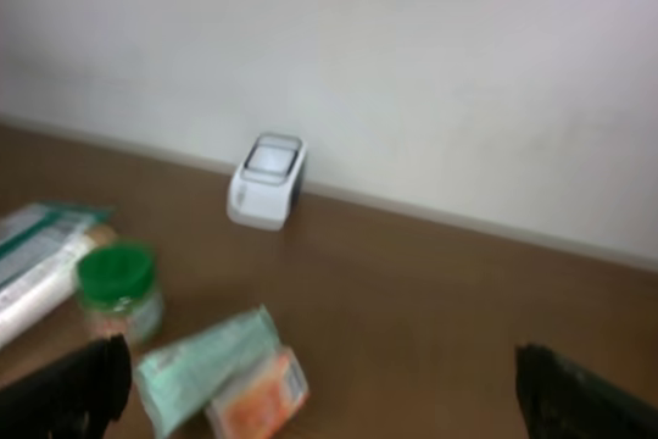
Okay, and how long is the jar?
3.8 inches
Depth reading at the jar?
14.0 inches
